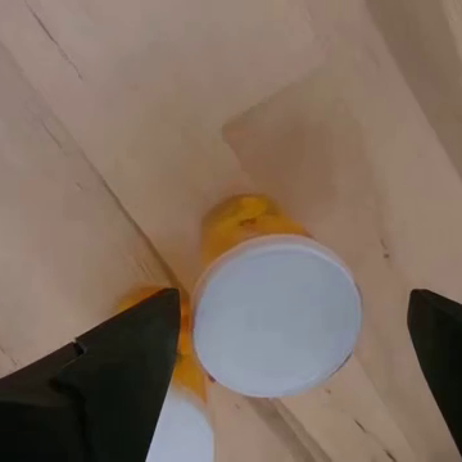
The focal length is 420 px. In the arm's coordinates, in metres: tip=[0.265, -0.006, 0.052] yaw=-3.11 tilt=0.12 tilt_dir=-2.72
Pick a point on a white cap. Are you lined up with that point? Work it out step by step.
White cap: pixel (276, 293)
Where the gripper would land: (300, 303)
Offset right in the image ≈ -0.007 m
Offset up in the image ≈ 0.005 m
Image right, in the arm's axes = (cos(yaw), sin(yaw)) = (cos(-3.11), sin(-3.11)) = (-1.000, -0.032)
Image up, in the arm's axes = (-sin(yaw), cos(yaw)) = (0.032, -1.000)
Move = offset right × image right + offset up × image up = -0.007 × (-1.000, -0.032) + 0.005 × (0.032, -1.000) = (0.007, -0.005) m
New position = tip + move = (0.265, -0.006) + (0.007, -0.005) = (0.272, -0.011) m
Length of the move = √(0.007² + (-0.005)²) = 0.009 m
Lined up (within 0.02 m)? 0.009 < 0.02, so yes
